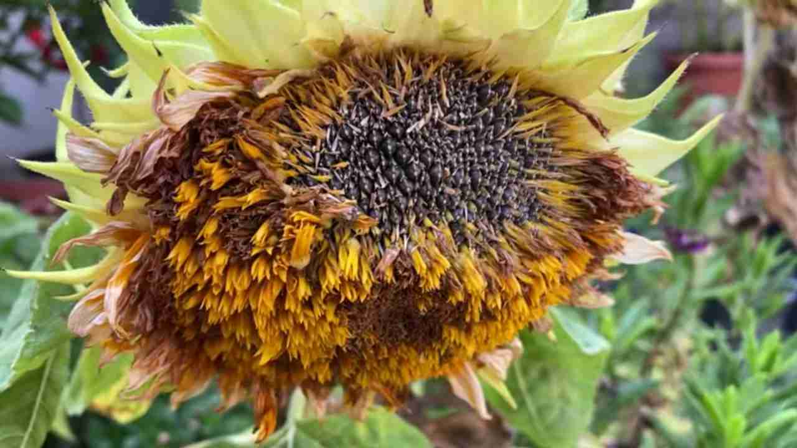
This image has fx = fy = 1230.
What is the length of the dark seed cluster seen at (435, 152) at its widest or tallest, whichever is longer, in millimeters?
70 mm
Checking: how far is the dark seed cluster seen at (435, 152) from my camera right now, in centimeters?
37.7 cm
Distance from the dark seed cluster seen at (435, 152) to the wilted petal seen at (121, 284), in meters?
0.107 m
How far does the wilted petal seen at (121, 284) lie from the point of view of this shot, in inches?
15.2 in
